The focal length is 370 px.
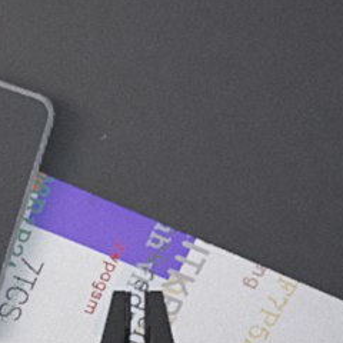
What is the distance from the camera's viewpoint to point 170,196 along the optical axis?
0.684ft

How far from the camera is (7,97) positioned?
0.579ft

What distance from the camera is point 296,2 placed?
0.628 ft

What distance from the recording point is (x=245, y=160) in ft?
0.69

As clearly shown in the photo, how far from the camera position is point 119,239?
210 millimetres

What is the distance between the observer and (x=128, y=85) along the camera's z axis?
19.1cm

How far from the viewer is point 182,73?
193 mm
